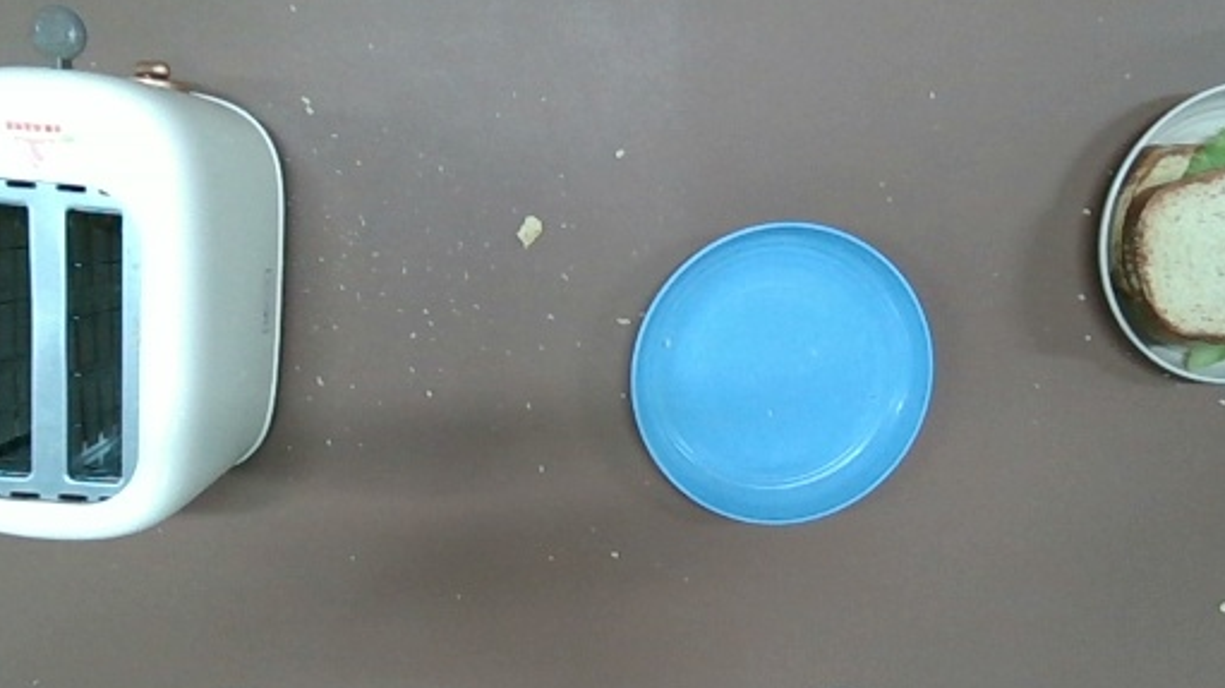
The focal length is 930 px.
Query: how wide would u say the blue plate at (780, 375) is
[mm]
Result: 198
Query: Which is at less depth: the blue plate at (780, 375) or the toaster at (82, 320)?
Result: toaster
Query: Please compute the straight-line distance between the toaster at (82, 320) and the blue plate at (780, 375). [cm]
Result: 40.9
